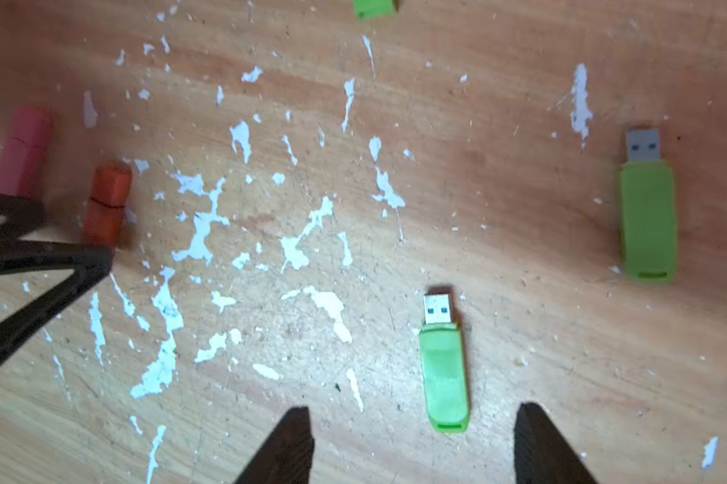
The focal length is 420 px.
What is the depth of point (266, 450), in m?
0.079
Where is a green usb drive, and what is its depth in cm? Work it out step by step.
Position in the image: (645, 175)
Edge pixels: (621, 207), (675, 205)
Size in pixels = √((675 − 621)² + (207 − 205)²) = 54 px
Real size ≈ 2.0 cm
Distance from the camera = focal length × real size / size in pixels = 420 × 2.0 / 54 = 15.6 cm
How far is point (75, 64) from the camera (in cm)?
23.4
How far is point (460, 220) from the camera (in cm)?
18.8
